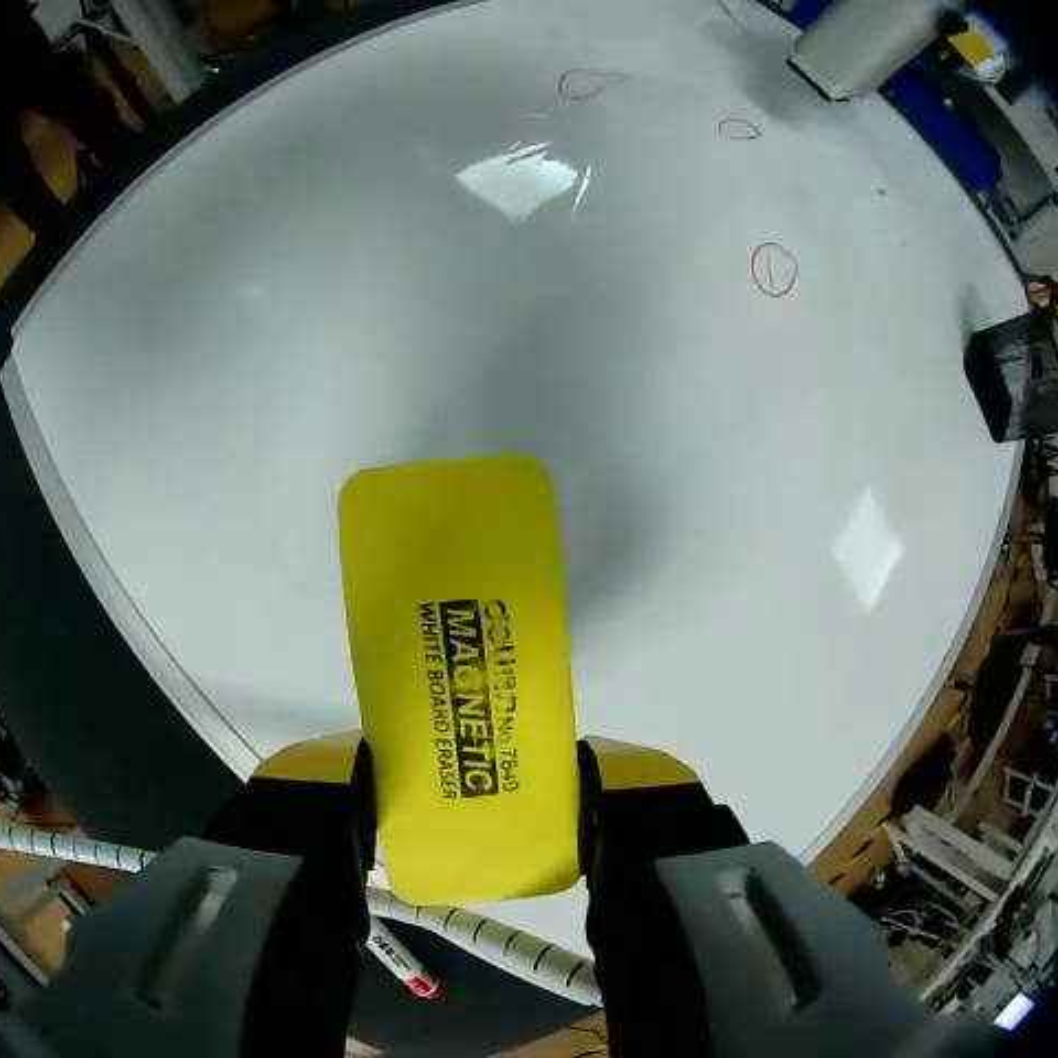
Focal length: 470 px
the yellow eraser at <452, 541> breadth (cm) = 4.7
